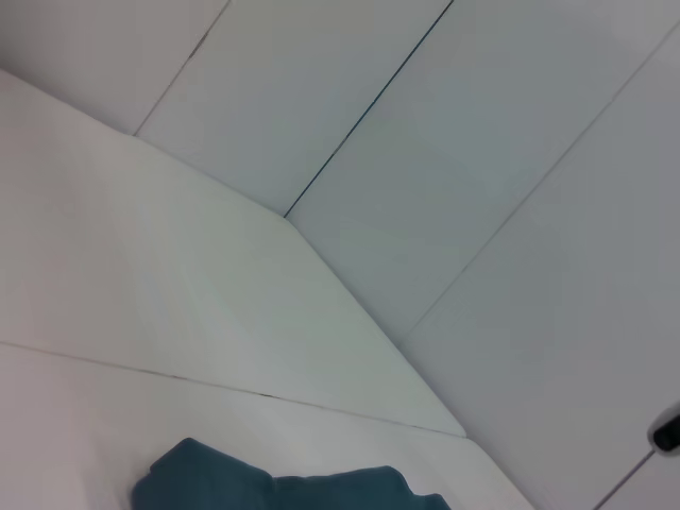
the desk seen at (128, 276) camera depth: 0.610 m
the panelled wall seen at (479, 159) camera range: 1.077 m
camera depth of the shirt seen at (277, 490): 0.482 m
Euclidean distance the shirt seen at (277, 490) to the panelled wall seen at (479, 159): 0.740 m
